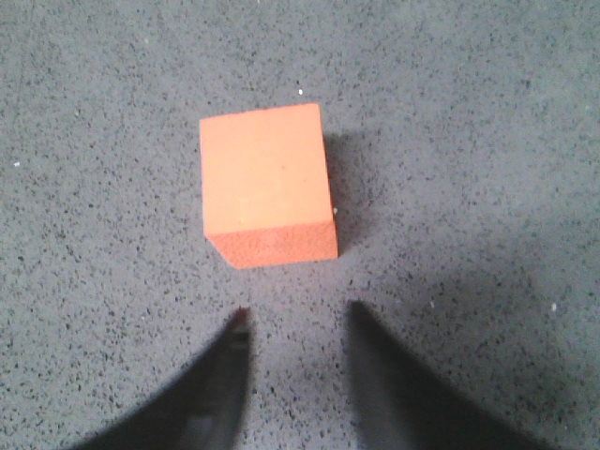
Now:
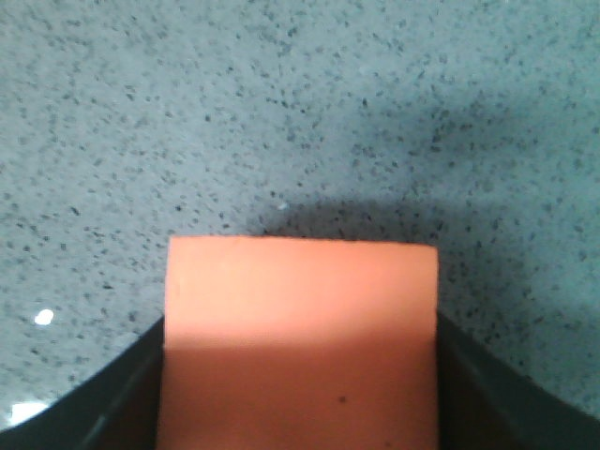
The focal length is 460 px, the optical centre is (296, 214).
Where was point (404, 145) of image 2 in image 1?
[322, 101]
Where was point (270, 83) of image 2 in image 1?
[243, 81]
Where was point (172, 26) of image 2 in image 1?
[185, 61]
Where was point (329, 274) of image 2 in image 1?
[263, 116]
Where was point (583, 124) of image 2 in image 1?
[424, 75]
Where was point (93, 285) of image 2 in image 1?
[149, 197]
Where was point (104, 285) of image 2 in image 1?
[156, 196]
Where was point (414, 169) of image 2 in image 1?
[329, 112]
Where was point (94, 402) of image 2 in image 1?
on the gripper
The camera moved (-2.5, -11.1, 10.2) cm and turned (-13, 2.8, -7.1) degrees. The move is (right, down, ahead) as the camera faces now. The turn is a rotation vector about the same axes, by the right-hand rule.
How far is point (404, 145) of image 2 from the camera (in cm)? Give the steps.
In image 1: (322, 101)
Lens distortion: small
Without the rotation = (322, 101) rotated by (13, -2.8, 7.1) degrees = (323, -14)
Disparity in y = -14 − 145 = -159 px
Pixels from centre = -14 − 214 = -228 px
Depth = (focal length × move down − pixels from centre × move ahead) / disparity = (460 × (-11.1) − (-228) × 10.2) / (-159) = (-5106 − (-2325.6)) / (-159) = -2780.4 / (-159) = 17.5 cm
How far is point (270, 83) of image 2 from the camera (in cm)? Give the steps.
In image 1: (243, 81)
Lens distortion: small
Without the rotation = (243, 81) rotated by (13, -2.8, 7.1) degrees = (239, -51)
Disparity in y = -51 − 83 = -134 px
Pixels from centre = -51 − 214 = -265 px
Depth = (focal length × move down − pixels from centre × move ahead) / disparity = (460 × (-11.1) − (-265) × 10.2) / (-134) = (-5106 − (-2703)) / (-134) = -2403 / (-134) = 17.9 cm
